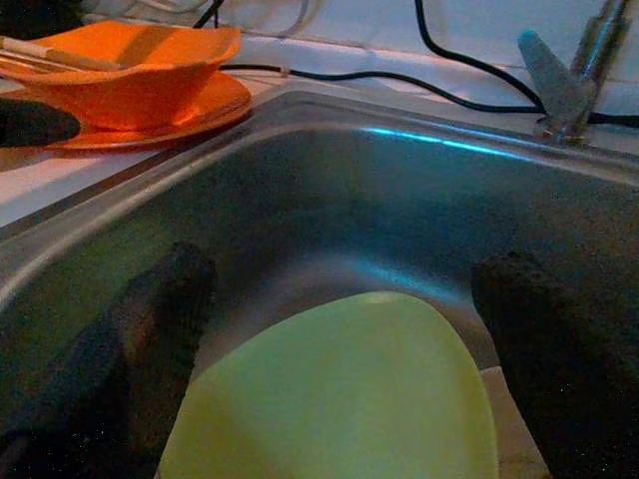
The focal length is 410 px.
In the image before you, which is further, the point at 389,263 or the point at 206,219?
the point at 389,263

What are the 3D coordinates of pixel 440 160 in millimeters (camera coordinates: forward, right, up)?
(350, 106, 70)

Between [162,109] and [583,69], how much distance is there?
1.079 feet

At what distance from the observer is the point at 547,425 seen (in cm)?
7.3

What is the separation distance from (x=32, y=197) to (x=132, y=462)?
24.7 centimetres

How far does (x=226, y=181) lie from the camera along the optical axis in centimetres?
32.2

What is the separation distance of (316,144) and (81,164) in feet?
0.626

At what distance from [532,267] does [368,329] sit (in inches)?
9.94

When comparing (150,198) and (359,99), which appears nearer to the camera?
(150,198)

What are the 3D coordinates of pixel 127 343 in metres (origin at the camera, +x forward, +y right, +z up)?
(0.062, -0.030, -0.016)

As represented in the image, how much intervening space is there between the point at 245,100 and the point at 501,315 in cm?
33.9

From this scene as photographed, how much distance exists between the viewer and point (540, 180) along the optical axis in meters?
0.318

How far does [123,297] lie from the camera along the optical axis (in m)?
0.071

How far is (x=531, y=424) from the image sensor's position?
3.04 inches

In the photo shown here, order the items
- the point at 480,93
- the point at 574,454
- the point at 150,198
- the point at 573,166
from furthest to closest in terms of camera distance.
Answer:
the point at 480,93
the point at 573,166
the point at 150,198
the point at 574,454

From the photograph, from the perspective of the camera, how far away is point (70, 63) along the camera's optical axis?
0.317m

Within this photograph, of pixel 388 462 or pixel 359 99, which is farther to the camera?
pixel 359 99

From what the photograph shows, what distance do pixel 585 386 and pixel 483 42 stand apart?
0.383 metres

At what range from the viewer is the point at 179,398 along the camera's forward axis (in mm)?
79

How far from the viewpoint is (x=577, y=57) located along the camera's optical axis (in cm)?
31.3

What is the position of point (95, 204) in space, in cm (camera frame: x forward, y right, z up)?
(24.5, -13.8, 2.2)

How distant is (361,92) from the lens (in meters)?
0.423

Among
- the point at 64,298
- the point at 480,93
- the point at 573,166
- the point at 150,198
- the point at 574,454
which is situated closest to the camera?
the point at 574,454
